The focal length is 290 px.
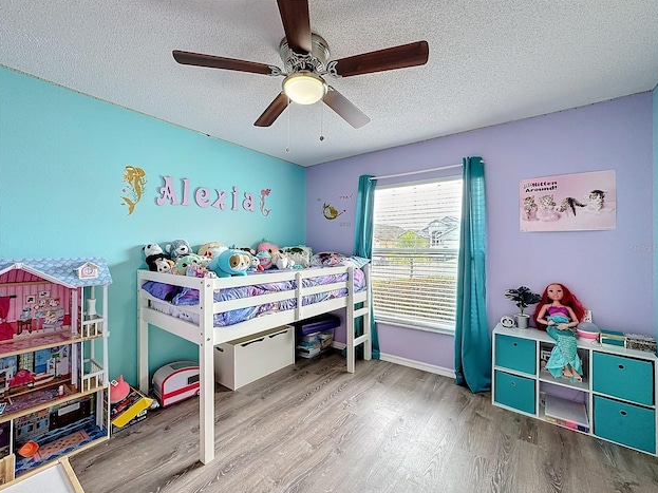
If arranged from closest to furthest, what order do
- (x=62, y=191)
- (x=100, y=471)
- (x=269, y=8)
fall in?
1. (x=269, y=8)
2. (x=100, y=471)
3. (x=62, y=191)

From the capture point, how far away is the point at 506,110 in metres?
2.28

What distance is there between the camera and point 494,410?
2.24 metres

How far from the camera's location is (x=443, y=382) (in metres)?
2.68

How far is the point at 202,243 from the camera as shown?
2.77 metres

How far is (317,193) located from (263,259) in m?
1.48

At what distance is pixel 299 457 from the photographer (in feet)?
5.71

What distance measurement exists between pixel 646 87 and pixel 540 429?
2.48 m

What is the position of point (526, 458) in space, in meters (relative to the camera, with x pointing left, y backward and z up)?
(-1.21, -1.73, -1.30)

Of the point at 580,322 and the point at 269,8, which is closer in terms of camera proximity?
the point at 269,8

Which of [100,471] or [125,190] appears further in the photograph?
[125,190]

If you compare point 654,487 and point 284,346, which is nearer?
point 654,487

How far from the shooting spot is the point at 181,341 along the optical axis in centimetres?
265

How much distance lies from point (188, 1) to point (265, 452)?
2.45 metres

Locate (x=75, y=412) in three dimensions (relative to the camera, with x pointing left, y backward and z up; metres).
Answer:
(1.78, -2.02, -1.17)

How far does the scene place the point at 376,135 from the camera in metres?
2.81

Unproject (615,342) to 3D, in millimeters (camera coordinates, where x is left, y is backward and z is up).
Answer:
(-1974, -1943, -663)

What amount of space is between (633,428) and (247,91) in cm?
338

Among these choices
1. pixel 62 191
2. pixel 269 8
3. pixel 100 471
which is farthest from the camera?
pixel 62 191

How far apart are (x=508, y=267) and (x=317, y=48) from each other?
7.50ft

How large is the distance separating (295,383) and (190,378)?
0.90 m

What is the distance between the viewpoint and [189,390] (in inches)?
95.0

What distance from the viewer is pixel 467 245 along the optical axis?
2636 mm
